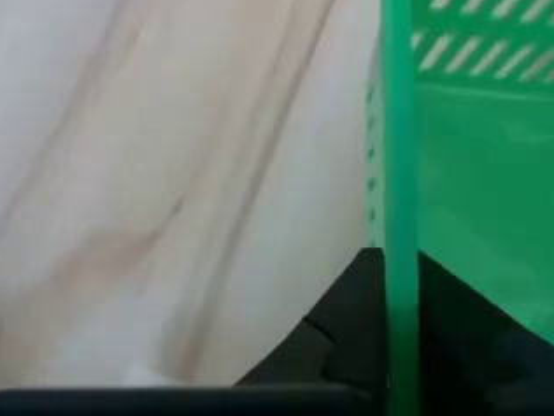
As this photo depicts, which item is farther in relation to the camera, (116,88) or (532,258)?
(116,88)

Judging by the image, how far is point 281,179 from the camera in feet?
0.631

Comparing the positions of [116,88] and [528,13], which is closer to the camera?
[528,13]

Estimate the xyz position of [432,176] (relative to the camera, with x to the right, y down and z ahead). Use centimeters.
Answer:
(4.8, -1.0, 17.1)

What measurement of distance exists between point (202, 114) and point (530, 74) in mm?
108

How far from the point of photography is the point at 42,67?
0.202 meters

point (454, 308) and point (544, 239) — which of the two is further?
point (544, 239)

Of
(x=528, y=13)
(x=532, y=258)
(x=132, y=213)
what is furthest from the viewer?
(x=132, y=213)

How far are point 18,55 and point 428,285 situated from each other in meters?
0.175

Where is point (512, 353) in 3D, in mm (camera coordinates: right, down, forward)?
(27, 17, 64)

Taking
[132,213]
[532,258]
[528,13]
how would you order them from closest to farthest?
[528,13], [532,258], [132,213]

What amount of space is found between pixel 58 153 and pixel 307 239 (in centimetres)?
8.8

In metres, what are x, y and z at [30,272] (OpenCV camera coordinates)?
(-0.078, 0.020, 0.191)

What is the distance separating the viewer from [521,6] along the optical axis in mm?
134

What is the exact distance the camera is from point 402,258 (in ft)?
0.286

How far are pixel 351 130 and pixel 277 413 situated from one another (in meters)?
0.165

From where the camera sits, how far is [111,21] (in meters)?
0.203

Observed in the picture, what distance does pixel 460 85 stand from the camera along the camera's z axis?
0.568 ft

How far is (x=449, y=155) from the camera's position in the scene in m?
0.172

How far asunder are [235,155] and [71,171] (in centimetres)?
5.5

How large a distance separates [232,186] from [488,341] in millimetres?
134

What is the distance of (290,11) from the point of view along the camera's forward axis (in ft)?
0.661

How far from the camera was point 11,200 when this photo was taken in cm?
19.5
